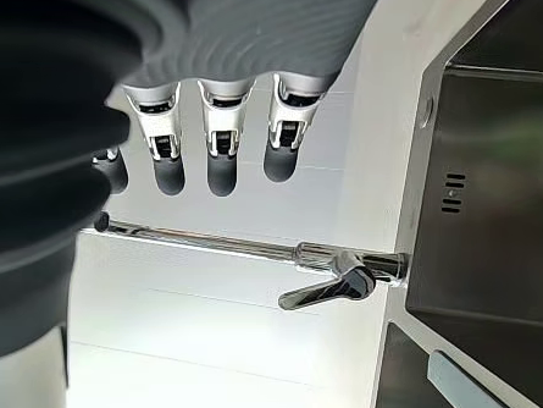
[request] Checking: how far is pixel (533, 230) from my camera right now? A rough figure will do.
[reply] 505 mm
[request] how far between pixel (70, 100) and pixel (16, 153)
A rough figure will do.
[reply] 13 mm
[request] What's the depth to pixel (183, 33)? A rough figure will do.
[reply] 83 mm
[request] Say the depth of pixel (16, 153). A rough figure will do.
[reply] 50 mm
[request] Would you say pixel (417, 237) lies more than 400 mm from where the camera is?
[reply] Yep
[request] how far pixel (533, 230) from pixel (183, 33)
A rough figure will do.
[reply] 534 mm
